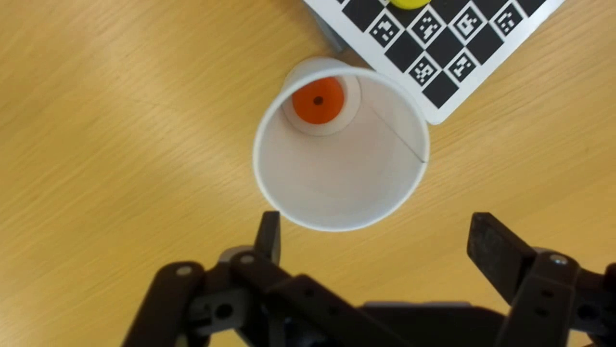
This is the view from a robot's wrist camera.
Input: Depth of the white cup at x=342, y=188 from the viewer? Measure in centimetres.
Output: About 22.0 cm from the camera.
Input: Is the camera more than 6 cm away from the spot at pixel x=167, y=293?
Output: yes
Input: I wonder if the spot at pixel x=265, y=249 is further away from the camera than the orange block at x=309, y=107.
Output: no
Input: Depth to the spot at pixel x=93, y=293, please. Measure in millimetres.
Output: 357 mm, roughly.
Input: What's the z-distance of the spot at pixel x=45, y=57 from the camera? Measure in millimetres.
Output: The camera is 244 mm from the spot at pixel x=45, y=57.
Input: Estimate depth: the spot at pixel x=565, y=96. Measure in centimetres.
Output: Estimated at 28.3 cm.
